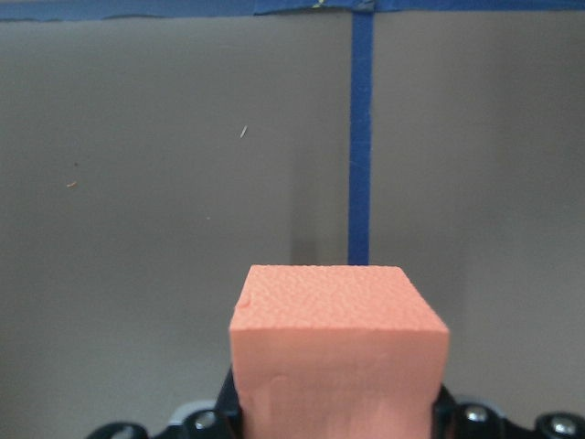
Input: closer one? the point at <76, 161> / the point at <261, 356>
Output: point at <261, 356>
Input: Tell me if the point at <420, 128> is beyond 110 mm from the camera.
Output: Yep.
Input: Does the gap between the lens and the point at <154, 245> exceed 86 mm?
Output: Yep.
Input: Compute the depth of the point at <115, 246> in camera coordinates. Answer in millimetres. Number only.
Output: 208
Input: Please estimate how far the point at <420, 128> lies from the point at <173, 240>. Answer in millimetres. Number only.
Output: 129
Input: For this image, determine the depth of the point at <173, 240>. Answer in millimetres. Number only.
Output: 206
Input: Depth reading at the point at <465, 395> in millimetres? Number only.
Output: 196
